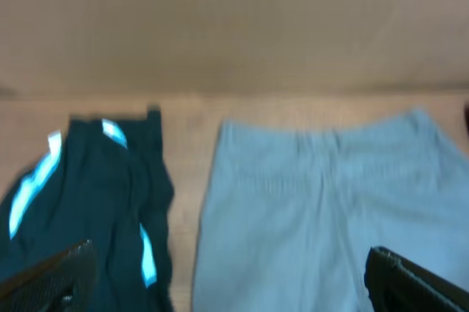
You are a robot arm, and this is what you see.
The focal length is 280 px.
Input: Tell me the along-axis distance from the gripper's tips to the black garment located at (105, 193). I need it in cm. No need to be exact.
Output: It's 33 centimetres.
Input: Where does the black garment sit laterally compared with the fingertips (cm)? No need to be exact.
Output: 22 centimetres left or so.
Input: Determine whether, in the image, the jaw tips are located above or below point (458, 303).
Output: In the image, the jaw tips are above point (458, 303).
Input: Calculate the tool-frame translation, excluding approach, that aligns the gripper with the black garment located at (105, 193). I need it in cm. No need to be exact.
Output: Move 22 centimetres left and 20 centimetres down.
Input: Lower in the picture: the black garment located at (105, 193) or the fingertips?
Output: In the picture, the fingertips appear lower than the black garment located at (105, 193).
